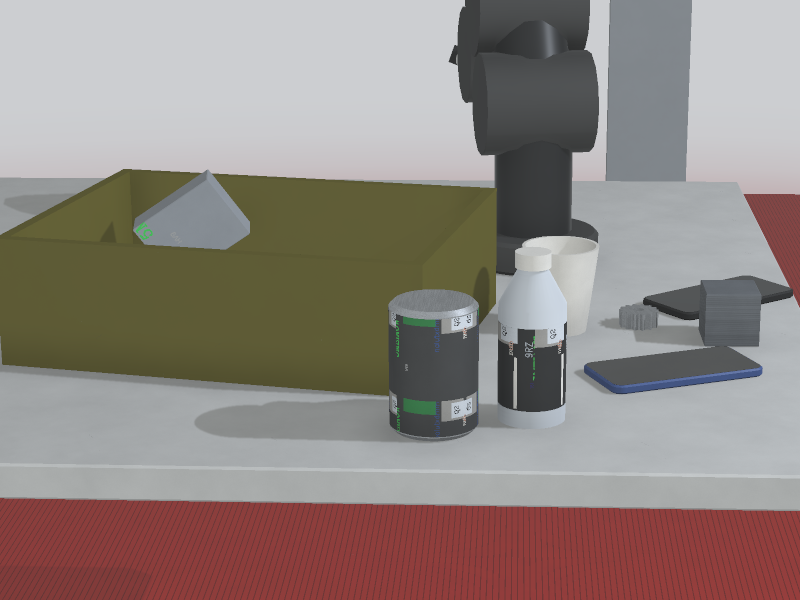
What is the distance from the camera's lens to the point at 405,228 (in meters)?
1.91

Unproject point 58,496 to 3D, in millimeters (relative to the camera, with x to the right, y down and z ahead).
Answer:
(-272, 156, 1506)

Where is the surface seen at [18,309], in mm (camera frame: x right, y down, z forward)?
(-347, 9, 1723)

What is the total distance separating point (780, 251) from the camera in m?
5.44

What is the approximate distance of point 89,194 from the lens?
6.167 feet

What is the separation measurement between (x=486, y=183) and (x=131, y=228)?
1.996 ft

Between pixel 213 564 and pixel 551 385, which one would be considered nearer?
pixel 551 385

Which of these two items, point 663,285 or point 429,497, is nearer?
point 429,497

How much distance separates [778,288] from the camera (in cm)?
193.6

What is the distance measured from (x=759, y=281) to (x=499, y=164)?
0.994 feet

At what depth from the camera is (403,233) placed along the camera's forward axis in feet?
6.28

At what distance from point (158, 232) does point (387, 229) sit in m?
0.23

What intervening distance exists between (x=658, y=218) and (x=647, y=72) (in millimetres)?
1768

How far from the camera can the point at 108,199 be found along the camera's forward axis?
1.93 meters

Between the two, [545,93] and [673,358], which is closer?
[673,358]

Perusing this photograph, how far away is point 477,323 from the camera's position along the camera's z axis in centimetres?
153.8

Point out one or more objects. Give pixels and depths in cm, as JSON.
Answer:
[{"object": "box", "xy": [194, 217], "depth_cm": 188.4}, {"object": "bottle", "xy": [532, 345], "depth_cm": 154.8}]

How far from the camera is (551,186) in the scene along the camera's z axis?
202.0cm
